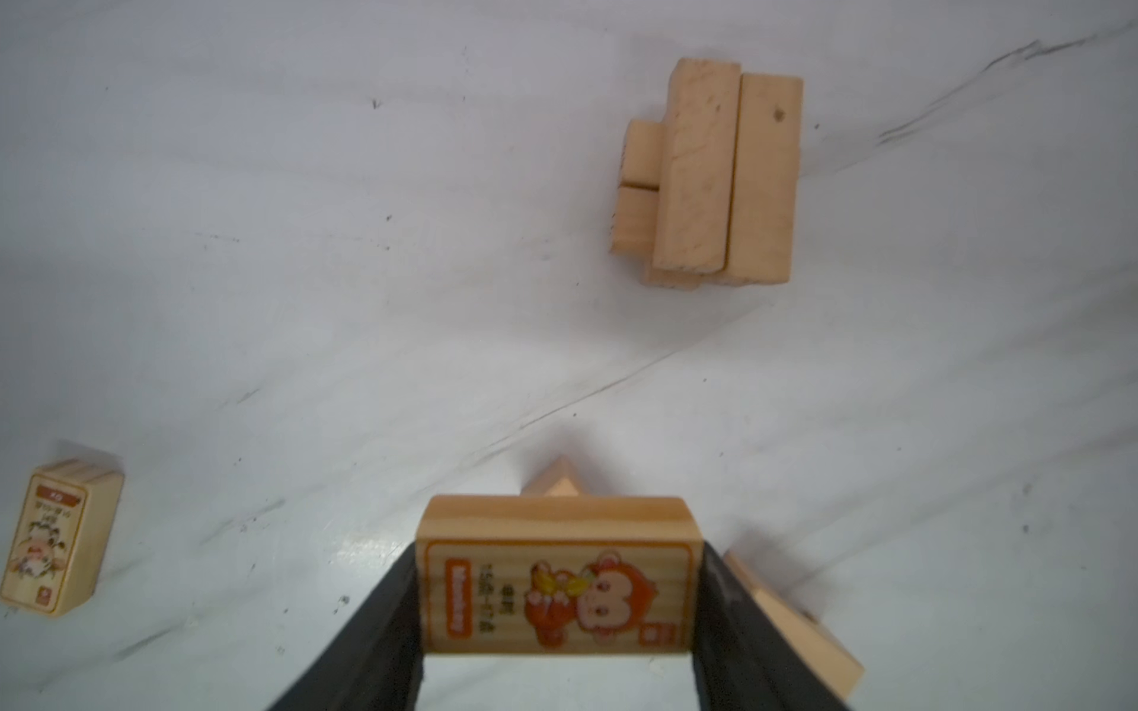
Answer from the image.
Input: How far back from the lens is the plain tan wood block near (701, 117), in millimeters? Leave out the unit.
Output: 153
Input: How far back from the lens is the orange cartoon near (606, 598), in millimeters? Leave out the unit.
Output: 84
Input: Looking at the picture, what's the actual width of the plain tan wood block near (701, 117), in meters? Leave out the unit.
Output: 0.027
